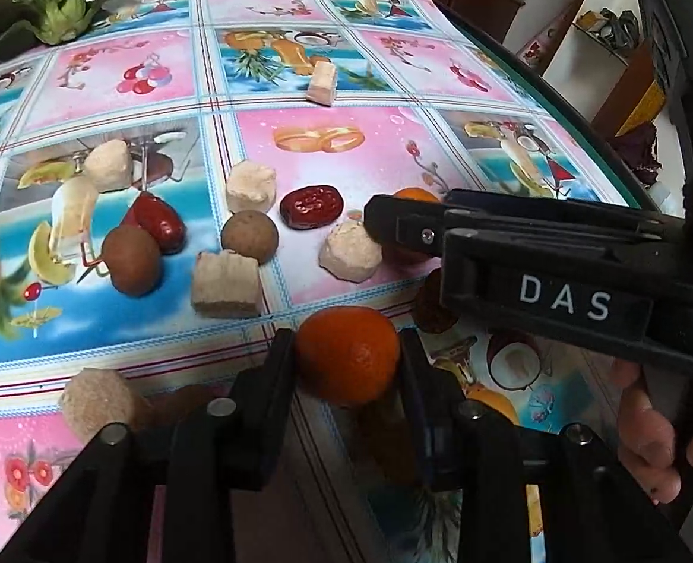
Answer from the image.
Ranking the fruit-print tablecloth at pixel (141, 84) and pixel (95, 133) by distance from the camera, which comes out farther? fruit-print tablecloth at pixel (141, 84)
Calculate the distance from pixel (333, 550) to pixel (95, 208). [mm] 167
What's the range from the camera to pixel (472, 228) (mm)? 97
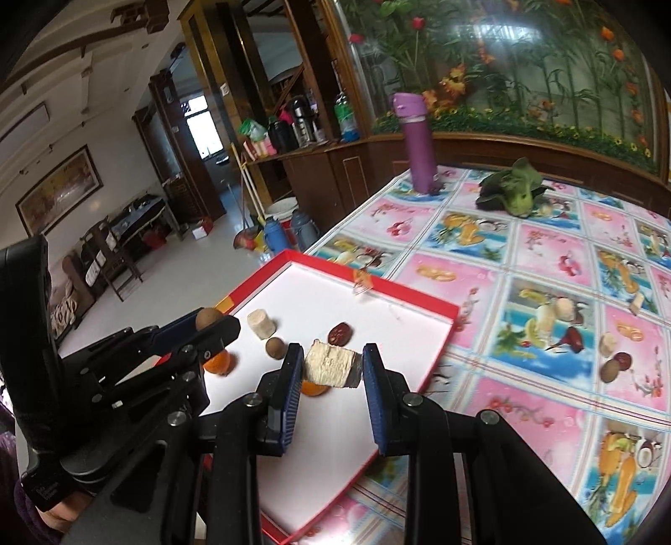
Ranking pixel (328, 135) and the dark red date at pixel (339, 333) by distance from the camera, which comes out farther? pixel (328, 135)
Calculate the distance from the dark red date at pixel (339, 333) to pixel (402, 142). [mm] 1275
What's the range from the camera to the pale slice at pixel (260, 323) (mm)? 273
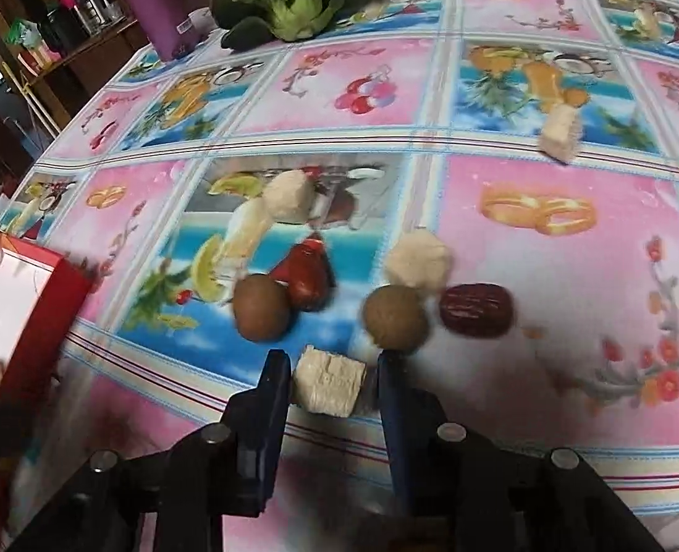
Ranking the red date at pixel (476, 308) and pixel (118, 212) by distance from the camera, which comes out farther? pixel (118, 212)
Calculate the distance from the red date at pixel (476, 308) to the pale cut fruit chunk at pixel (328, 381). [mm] 52
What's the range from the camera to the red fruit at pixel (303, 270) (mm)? 143
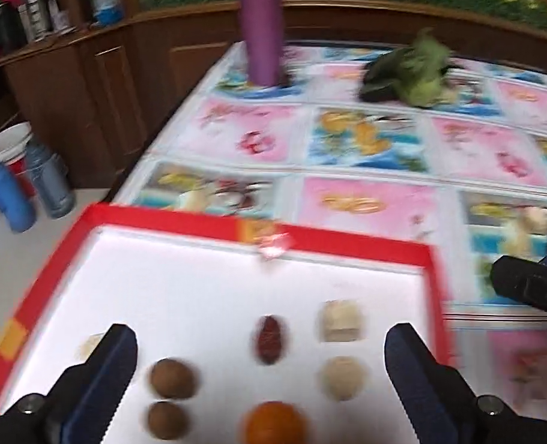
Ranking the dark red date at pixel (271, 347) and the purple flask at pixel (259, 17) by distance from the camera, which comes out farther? purple flask
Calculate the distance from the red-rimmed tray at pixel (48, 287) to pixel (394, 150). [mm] 337
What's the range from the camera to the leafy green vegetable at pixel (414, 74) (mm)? 399
